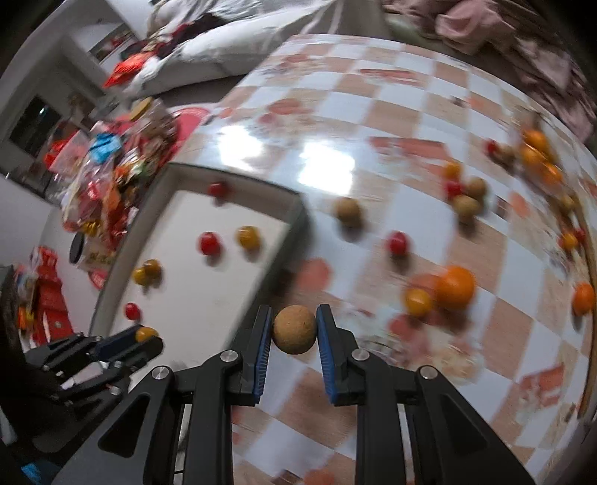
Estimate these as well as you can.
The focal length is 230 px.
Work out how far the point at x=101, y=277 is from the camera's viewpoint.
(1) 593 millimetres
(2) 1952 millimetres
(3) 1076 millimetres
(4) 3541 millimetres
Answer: 1
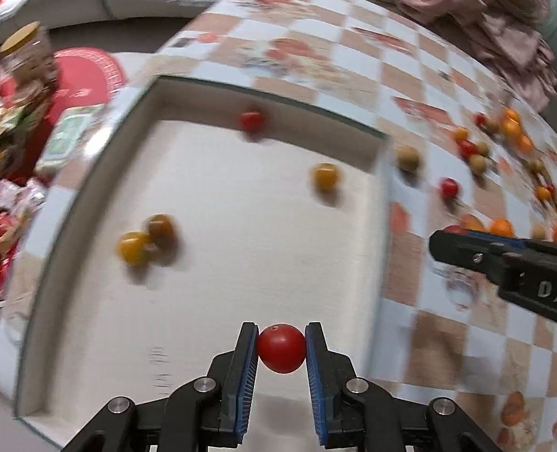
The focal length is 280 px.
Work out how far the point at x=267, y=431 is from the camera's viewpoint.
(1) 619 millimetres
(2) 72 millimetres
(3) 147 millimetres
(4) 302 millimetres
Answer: 3
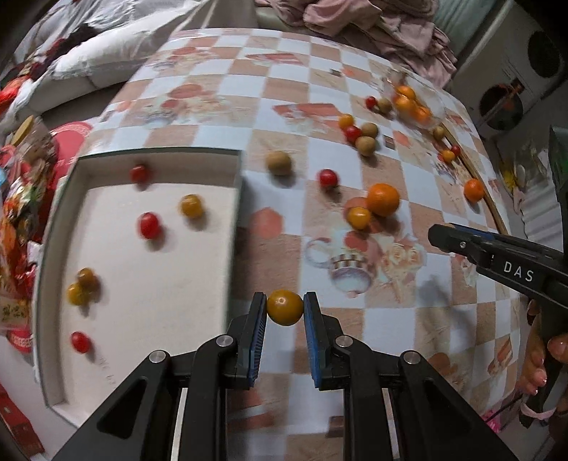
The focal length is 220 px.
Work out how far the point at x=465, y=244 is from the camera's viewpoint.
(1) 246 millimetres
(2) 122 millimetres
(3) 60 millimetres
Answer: 2
